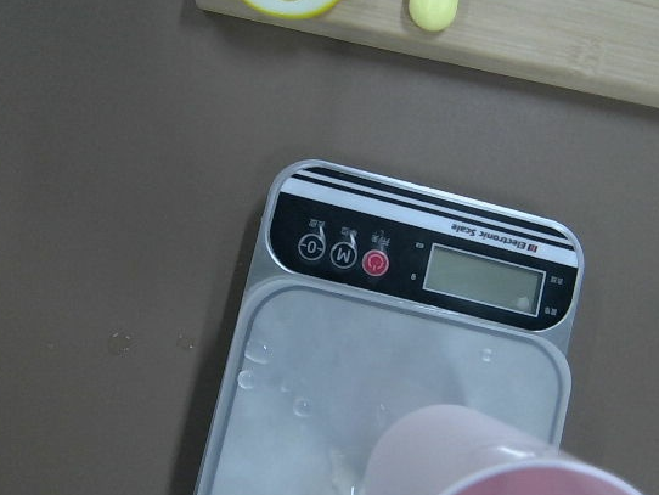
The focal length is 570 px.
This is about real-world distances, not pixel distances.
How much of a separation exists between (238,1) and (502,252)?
0.535 ft

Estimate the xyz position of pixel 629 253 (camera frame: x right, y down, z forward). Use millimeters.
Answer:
(151, 3, 284)

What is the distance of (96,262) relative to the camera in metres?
0.260

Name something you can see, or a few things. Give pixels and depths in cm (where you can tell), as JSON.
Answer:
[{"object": "cup", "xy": [514, 491]}, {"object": "scale", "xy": [307, 432], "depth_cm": 22.6}]

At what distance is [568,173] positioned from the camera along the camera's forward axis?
0.929 ft

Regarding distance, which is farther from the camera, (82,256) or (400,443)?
(82,256)

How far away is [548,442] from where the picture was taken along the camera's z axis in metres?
0.235

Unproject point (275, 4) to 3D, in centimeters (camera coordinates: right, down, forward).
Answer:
(-2.4, -10.7, 25.2)

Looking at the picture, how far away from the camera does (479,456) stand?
7.73 inches

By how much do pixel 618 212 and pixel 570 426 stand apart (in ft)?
0.359

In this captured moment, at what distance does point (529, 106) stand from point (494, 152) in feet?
0.098

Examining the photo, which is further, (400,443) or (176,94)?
(176,94)

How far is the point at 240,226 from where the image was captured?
0.874 feet

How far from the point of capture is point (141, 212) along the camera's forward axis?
0.263m

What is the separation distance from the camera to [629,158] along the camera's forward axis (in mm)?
287

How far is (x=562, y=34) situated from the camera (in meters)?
0.270

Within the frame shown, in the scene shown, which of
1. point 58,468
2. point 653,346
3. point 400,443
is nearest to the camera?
point 400,443

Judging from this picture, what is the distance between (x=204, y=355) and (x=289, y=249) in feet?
0.215
